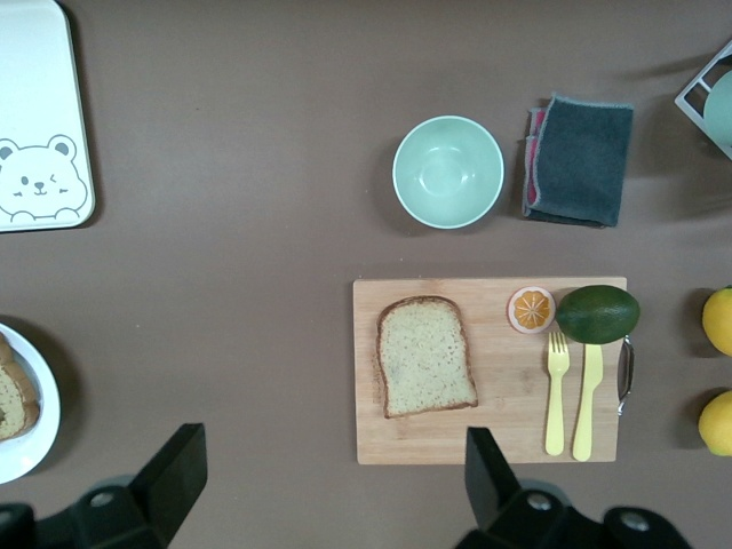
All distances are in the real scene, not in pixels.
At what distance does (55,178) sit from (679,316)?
31.09 inches

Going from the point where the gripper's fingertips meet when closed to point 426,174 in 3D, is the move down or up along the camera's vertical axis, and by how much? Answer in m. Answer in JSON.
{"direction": "up", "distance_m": 0.178}

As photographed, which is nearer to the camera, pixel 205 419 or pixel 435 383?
pixel 435 383

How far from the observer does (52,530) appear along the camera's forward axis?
10.2 centimetres

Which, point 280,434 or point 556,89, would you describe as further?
point 280,434

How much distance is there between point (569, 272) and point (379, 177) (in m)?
0.259

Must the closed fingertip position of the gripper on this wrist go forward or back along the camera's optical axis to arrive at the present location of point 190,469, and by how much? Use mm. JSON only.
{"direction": "back", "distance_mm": 27}

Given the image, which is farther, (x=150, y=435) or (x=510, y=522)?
(x=150, y=435)

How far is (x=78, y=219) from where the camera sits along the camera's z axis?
54.5 cm

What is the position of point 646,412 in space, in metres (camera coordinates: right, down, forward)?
(0.355, 0.174, 0.560)

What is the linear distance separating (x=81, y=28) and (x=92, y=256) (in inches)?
10.73

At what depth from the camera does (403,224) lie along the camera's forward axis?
539mm

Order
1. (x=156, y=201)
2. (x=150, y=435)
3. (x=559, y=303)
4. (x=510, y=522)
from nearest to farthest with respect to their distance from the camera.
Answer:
1. (x=510, y=522)
2. (x=559, y=303)
3. (x=156, y=201)
4. (x=150, y=435)

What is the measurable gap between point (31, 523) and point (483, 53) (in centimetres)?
55.9

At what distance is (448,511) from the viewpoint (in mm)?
584

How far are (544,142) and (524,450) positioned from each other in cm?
37.8

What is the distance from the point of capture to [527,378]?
1.788 feet

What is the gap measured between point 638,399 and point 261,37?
0.643m

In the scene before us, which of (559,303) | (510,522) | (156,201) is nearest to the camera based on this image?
(510,522)

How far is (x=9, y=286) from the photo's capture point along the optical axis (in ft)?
1.851

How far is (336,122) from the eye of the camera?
52.6cm

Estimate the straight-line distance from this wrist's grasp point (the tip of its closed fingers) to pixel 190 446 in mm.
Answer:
53

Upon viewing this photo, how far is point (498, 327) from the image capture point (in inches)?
21.16

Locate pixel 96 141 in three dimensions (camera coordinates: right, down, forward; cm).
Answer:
(-33.3, -16.6, 53.7)

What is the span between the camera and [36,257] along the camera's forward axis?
0.558 m

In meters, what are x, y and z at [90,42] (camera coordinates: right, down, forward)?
(-0.331, -0.279, 0.523)

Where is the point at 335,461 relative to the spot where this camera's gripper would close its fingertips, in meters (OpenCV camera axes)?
(-0.033, 0.184, 0.416)
